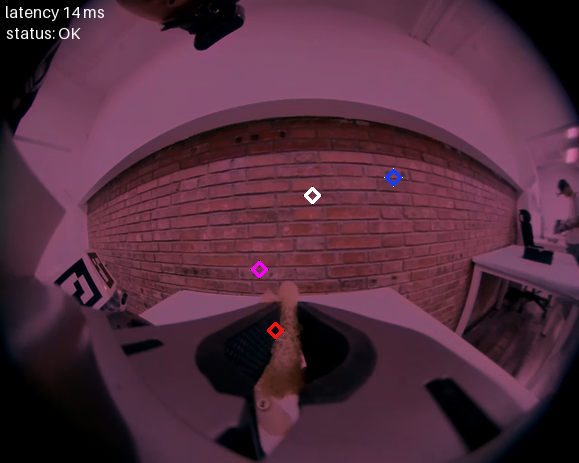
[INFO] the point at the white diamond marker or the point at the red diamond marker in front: The point at the red diamond marker
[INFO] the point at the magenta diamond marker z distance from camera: 53.8 cm
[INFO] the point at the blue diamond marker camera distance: 49.1 cm
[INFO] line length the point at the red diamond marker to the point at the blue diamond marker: 68.9 cm
